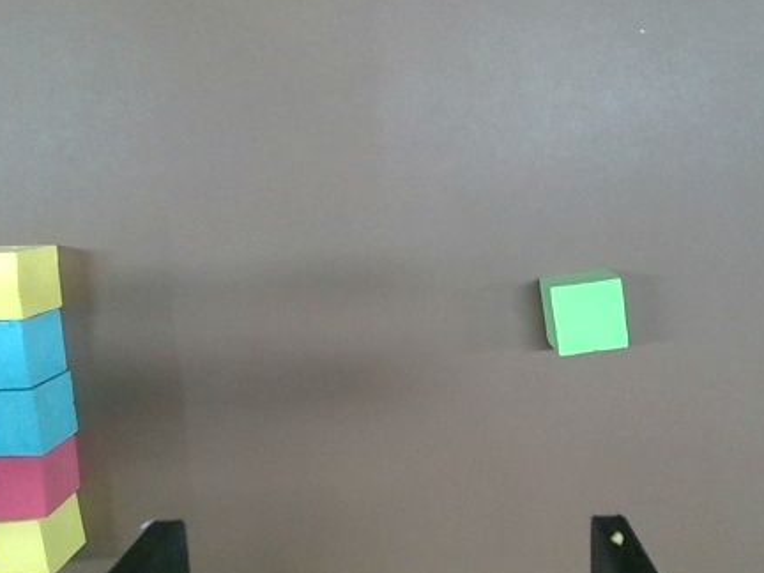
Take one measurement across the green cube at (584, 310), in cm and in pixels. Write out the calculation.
Real size ≈ 6.5 cm
Endpoints: (579, 275), (590, 352)
Apparent size = sqrt((590 - 579)^2 + (352 - 275)^2) = 78 px
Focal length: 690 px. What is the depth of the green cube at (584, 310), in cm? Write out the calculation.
Distance = focal length * real size / apparent size = 690 * 6.5 / 78 = 57.5 cm
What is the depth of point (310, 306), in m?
0.633
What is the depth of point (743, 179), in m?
0.599
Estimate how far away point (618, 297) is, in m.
0.562
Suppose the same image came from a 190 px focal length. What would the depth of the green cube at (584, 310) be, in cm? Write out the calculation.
Distance = focal length * real size / apparent size = 190 * 6.5 / 78 = 15.8 cm
